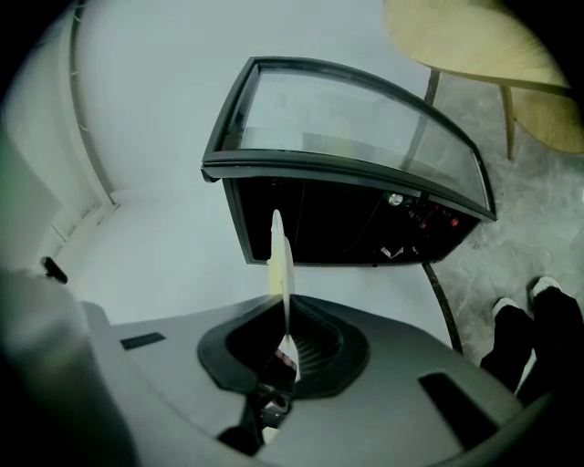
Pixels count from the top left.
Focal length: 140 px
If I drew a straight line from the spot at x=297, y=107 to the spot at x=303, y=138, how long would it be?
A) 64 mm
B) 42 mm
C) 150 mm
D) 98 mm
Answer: D
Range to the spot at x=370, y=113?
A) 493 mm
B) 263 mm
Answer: B
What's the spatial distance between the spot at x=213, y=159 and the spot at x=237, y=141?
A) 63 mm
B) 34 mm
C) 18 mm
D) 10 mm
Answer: A
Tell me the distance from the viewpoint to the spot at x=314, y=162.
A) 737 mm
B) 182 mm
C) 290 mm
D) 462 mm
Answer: B
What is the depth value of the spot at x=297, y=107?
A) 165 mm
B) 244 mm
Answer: B
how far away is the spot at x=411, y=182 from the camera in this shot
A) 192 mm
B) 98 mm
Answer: A
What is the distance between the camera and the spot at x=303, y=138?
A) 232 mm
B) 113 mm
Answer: A
